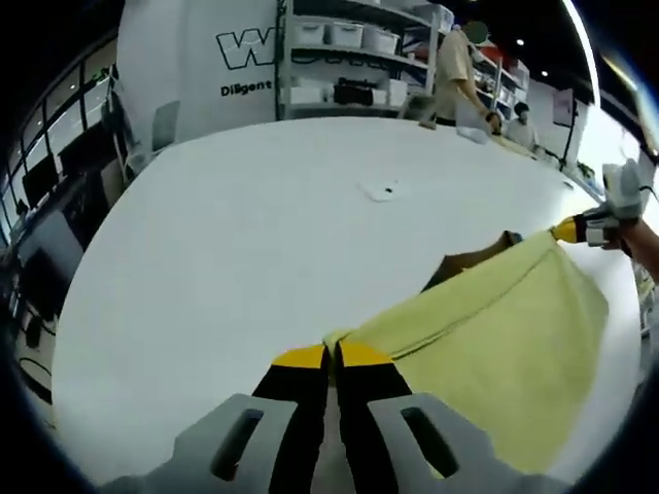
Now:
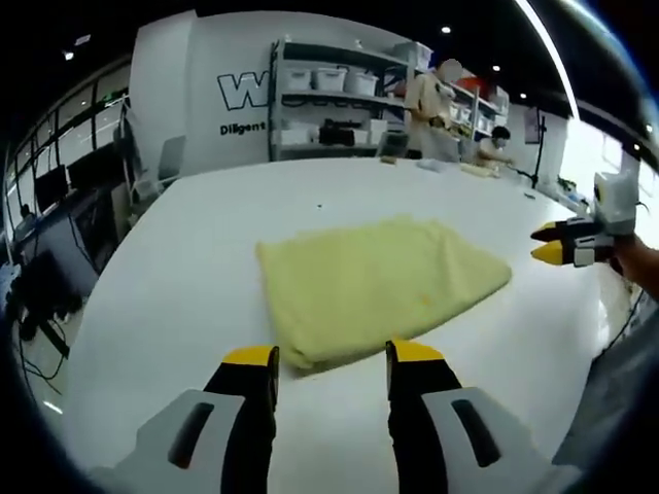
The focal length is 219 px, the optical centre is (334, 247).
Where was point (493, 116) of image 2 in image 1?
[513, 89]
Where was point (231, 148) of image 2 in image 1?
[232, 110]
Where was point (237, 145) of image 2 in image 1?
[239, 106]
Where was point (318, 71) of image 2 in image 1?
[333, 25]
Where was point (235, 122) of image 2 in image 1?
[237, 83]
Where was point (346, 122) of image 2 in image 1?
[361, 82]
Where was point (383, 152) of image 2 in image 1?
[406, 115]
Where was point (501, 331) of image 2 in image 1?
out of view
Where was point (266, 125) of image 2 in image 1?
[272, 83]
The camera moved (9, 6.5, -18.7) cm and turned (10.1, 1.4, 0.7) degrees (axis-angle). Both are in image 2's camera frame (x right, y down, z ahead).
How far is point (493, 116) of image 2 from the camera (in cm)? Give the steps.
Match in image 1: (513, 89)
Lens distortion: too large to triangulate
Depth ≈ 303.1 cm
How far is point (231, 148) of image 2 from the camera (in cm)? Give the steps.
Match in image 1: (232, 110)
Lens distortion: too large to triangulate
Depth ≈ 210.7 cm
